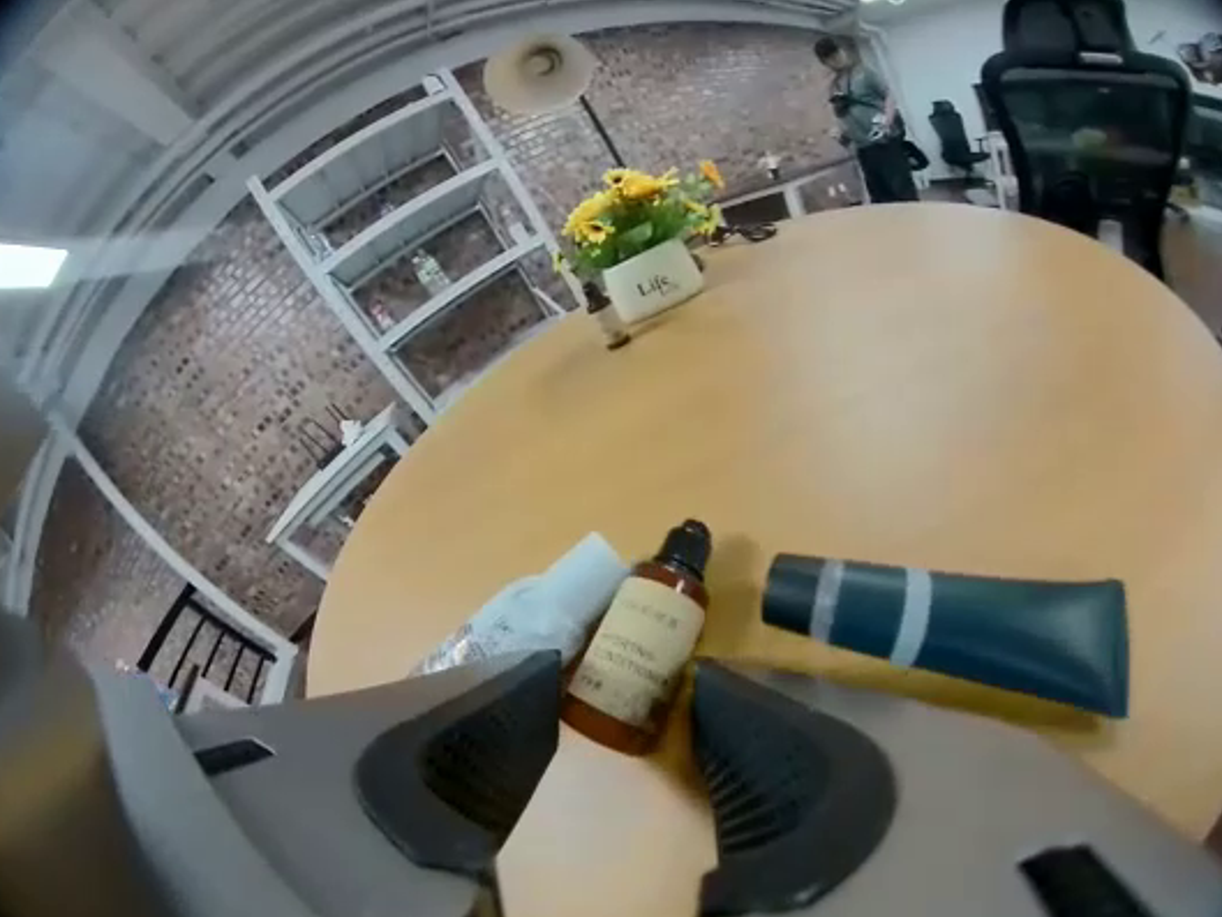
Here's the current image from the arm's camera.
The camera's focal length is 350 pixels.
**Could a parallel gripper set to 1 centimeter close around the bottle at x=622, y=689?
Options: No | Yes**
No

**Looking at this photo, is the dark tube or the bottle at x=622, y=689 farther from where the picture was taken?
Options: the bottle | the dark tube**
the bottle

